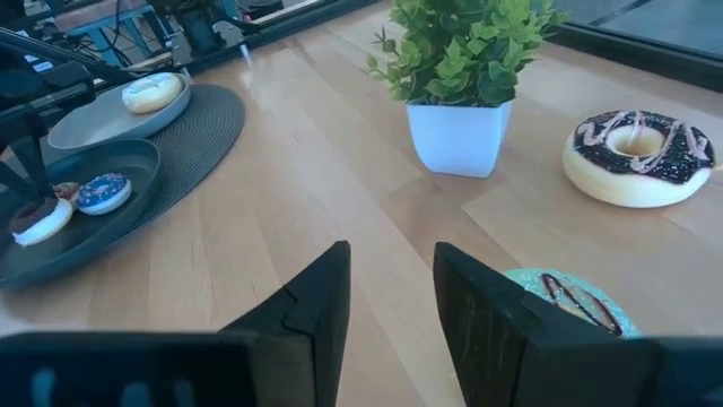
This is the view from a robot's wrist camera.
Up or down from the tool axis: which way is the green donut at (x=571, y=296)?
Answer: down
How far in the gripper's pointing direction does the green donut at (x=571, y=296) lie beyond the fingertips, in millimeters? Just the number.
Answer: 51
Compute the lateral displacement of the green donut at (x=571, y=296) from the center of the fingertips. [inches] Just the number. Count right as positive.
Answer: 3.5
